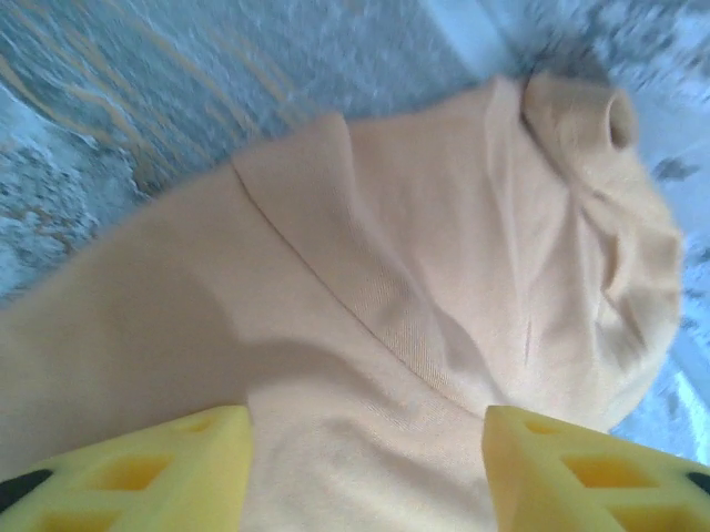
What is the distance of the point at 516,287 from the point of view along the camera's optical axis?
0.463 feet

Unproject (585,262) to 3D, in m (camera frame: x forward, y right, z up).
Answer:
(0.157, 0.082, 0.002)

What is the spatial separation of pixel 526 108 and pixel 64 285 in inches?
5.08

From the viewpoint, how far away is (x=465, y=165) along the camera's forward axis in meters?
0.12

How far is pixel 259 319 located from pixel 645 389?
18.1cm

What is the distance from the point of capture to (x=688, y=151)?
0.14 metres

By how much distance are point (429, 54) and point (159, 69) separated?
0.217 ft

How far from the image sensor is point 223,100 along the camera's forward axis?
89 mm

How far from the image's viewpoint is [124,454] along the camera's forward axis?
70 millimetres

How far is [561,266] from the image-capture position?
15.1 cm

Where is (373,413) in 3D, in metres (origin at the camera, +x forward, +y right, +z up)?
(0.119, 0.004, -0.040)

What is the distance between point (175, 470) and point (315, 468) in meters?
0.06

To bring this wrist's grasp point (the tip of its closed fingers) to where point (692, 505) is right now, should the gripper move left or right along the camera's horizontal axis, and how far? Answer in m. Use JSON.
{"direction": "right", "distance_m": 0.042}

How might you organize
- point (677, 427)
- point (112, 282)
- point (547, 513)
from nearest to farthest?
point (547, 513)
point (112, 282)
point (677, 427)

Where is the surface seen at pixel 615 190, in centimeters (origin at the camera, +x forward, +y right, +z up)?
(15.0, 8.8, 2.7)

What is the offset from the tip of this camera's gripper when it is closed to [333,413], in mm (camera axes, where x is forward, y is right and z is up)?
(20, -8, -3)

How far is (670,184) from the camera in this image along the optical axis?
15.7 cm

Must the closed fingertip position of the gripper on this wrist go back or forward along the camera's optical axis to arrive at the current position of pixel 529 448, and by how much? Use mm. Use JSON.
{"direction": "back", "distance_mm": 22}

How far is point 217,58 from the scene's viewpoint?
8.7 cm

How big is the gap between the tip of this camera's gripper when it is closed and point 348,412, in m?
0.02

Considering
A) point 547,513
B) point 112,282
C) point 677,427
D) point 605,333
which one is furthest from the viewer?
point 677,427

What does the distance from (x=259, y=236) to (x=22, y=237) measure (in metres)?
0.04

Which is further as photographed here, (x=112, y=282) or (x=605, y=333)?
(x=605, y=333)

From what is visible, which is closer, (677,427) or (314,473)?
(314,473)

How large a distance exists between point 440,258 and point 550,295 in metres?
0.05

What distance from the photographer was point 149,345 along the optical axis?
8.8 cm

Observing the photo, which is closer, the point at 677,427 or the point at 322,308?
the point at 322,308
